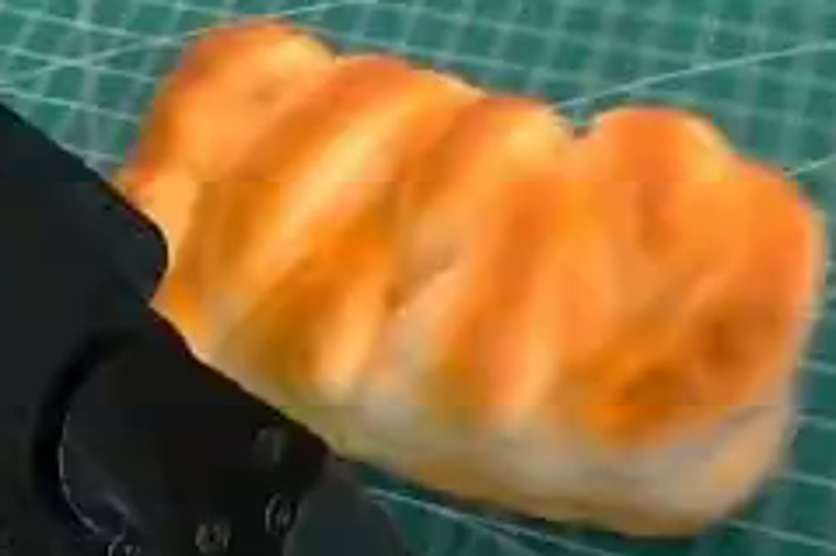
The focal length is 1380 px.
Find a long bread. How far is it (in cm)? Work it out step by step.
Position in the image: (473, 319)
Edge pixels: (415, 485), (499, 96)
Span in the image = sqrt((499 - 415)^2 + (485 - 96)^2) = 398 px
Physical span: about 5.9 cm
Depth = focal length * physical span / span in the image = 1380 * 5.9 / 398 = 20.5 cm
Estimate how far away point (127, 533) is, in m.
0.09
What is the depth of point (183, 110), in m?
0.22
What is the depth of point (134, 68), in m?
0.27
